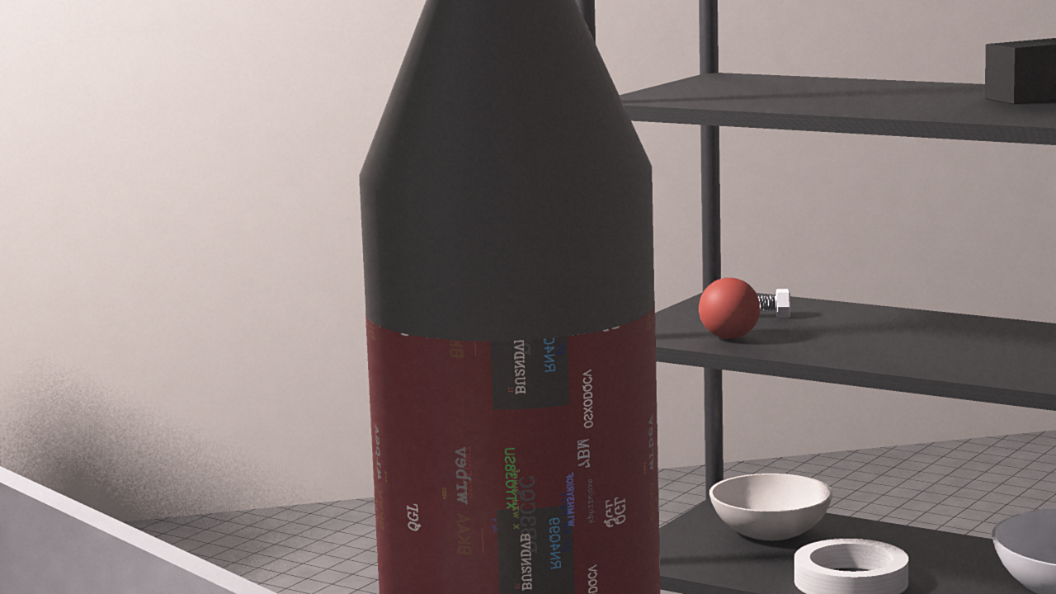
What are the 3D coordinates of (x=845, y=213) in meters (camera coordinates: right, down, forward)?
(0.563, -0.149, 3.862)

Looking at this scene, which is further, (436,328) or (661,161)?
(661,161)

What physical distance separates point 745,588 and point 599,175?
150.7 centimetres

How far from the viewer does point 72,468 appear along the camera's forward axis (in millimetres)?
3653

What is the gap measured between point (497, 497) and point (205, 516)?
322.2 centimetres

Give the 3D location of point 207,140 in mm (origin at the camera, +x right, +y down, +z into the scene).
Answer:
(-528, -258, 3587)

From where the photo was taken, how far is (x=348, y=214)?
12.026 feet

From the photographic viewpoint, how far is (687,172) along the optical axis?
3.78m

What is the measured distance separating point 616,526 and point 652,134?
322.1cm

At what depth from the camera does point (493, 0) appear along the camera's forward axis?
0.54m

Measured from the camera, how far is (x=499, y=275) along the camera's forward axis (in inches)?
20.93

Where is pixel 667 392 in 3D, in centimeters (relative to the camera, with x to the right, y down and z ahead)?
(24.7, 16.9, 385.9)

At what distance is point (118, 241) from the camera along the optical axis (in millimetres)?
3590

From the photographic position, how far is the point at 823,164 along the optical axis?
150.95 inches

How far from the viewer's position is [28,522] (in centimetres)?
67.6

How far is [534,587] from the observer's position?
549mm

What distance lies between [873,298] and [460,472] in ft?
11.23

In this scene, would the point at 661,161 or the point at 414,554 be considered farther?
the point at 661,161

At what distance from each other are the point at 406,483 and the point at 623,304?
0.07 meters

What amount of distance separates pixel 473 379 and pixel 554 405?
21 millimetres
